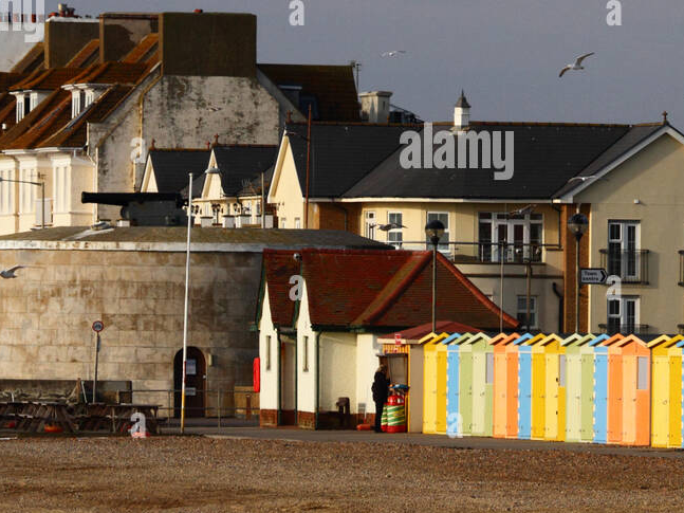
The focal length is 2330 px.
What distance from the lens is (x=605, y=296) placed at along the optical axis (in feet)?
241

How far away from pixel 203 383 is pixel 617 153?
51.1ft

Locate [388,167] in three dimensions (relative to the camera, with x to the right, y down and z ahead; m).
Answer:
(1.51, -2.89, 75.85)

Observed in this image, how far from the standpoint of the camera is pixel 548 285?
242 ft

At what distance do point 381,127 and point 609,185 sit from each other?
8.81 metres

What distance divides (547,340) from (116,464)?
34.4 feet

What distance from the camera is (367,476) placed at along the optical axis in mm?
36460

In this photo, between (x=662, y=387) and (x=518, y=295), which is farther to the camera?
(x=518, y=295)

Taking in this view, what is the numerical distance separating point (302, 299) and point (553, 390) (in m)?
10.6

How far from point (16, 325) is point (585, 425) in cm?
2836

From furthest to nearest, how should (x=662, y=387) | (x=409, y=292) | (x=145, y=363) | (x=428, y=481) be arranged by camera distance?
(x=145, y=363), (x=409, y=292), (x=662, y=387), (x=428, y=481)

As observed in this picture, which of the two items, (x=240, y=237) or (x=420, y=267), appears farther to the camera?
(x=240, y=237)

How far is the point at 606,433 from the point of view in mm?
44928

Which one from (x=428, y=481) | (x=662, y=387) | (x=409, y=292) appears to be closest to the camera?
(x=428, y=481)

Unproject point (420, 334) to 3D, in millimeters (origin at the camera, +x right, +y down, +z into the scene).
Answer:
(1734, 1735, 51658)

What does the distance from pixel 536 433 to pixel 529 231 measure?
26988 mm

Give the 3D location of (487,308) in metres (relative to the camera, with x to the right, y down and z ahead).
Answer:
(3.48, 1.24, 55.57)

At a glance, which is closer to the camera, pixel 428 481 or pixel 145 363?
pixel 428 481

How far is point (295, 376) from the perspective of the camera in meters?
57.0

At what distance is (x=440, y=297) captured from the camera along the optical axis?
180 ft

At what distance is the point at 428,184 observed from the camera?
73047 mm

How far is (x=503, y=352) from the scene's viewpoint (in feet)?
157

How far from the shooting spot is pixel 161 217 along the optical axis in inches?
2854
